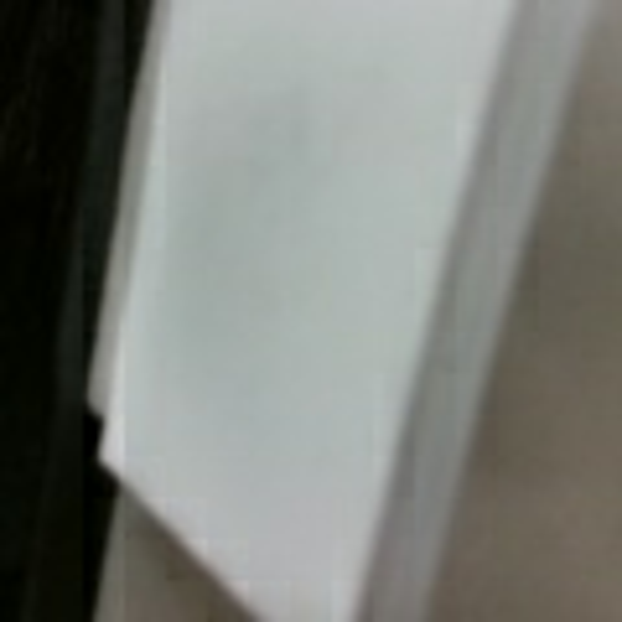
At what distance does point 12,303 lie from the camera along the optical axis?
0.12 metres
